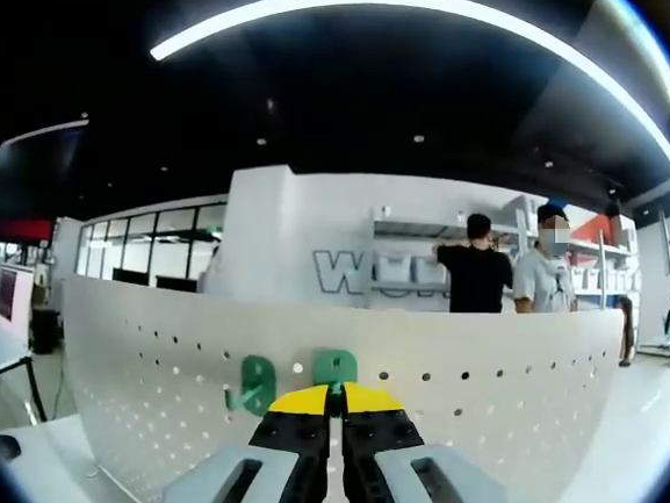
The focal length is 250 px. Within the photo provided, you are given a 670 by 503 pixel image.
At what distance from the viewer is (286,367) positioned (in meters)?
0.14

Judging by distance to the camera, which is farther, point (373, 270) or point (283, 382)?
point (373, 270)

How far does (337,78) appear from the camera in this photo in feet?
5.25

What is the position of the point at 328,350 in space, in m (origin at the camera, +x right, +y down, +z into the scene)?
(-0.004, 0.058, 0.136)

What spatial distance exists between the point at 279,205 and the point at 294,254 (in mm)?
590

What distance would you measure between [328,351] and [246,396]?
2.57 inches

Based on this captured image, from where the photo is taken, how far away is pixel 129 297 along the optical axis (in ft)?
0.55

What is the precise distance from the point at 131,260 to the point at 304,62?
4602 millimetres

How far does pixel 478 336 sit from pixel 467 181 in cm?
307.6

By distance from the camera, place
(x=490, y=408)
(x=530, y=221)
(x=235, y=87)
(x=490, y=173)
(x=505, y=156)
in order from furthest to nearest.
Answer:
(x=490, y=173) → (x=505, y=156) → (x=530, y=221) → (x=235, y=87) → (x=490, y=408)

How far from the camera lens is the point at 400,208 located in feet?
8.83

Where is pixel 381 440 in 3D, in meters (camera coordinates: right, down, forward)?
(0.014, 0.056, 0.057)

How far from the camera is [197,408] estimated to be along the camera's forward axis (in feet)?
0.46

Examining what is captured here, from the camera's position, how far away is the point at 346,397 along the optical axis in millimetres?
91

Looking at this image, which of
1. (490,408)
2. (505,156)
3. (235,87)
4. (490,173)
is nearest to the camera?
(490,408)

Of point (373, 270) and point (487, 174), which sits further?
point (487, 174)

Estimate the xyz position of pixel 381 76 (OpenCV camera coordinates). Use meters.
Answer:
(0.354, -1.372, 1.535)

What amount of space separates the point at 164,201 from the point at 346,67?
373.4 centimetres

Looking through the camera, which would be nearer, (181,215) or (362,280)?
(362,280)

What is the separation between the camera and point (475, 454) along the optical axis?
0.11 metres

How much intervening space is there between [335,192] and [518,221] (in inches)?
80.47

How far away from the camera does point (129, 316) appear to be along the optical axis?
0.17m

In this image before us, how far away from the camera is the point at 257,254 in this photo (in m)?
2.56
